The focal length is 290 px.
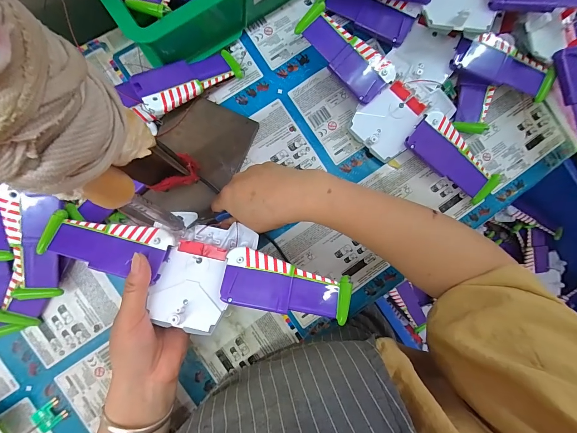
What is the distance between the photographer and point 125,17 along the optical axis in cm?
25.9

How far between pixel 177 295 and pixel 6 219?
190 mm

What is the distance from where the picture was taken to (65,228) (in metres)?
0.279

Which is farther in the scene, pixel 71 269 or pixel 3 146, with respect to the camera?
pixel 71 269

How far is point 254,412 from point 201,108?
310 millimetres

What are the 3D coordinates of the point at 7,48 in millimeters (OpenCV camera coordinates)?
(-72, -43, 73)

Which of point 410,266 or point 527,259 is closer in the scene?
point 410,266

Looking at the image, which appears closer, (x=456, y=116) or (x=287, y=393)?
(x=287, y=393)

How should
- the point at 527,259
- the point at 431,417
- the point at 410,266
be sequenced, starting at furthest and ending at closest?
the point at 527,259, the point at 410,266, the point at 431,417

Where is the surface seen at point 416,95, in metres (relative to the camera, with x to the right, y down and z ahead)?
(0.155, -0.147, 0.348)

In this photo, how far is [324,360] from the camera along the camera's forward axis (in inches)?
9.50

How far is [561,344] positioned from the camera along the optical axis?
19.3cm

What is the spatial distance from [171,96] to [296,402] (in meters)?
0.312

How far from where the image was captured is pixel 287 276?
0.270 metres

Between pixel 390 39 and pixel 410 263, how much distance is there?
0.272 meters

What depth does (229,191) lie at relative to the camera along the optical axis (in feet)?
0.919

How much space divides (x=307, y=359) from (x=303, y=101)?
0.287m

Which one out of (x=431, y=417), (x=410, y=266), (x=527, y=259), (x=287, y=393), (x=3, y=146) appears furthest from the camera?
(x=527, y=259)

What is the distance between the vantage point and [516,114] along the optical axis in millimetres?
371

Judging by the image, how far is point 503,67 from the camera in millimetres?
336

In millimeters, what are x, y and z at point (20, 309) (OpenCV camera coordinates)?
(-289, 100, 309)

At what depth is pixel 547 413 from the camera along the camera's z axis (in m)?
0.158

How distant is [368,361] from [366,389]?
0.94 inches
